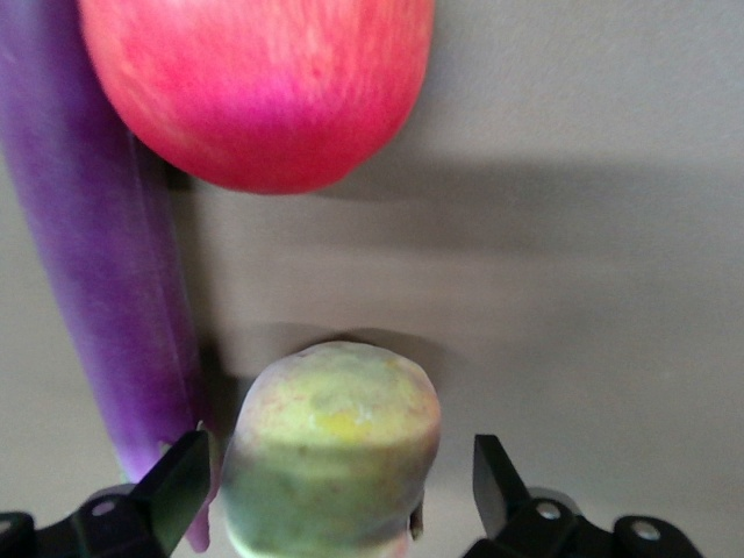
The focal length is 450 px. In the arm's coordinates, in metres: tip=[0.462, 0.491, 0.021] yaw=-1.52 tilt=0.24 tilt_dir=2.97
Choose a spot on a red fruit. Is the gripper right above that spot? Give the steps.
Red fruit: at (262, 95)
Spot straight below the gripper: (345, 444)
Error right in the image ≈ -0.006 m
Error up in the image ≈ 0.116 m
Image right, in the arm's axes = (cos(yaw), sin(yaw)) = (cos(-1.52), sin(-1.52)) = (0.051, -0.999)
Image up, in the arm's axes = (-sin(yaw), cos(yaw)) = (0.999, 0.051)
Move = error right × image right + error up × image up = -0.006 × (0.051, -0.999) + 0.116 × (0.999, 0.051) = (0.116, 0.012) m
Goal = tip + move = (0.462, 0.491) + (0.116, 0.012) = (0.578, 0.503) m
Length of the move = √(0.116² + 0.012²) = 0.117 m
Lined up (within 0.02 m)? 0.117 ≥ 0.02, so no
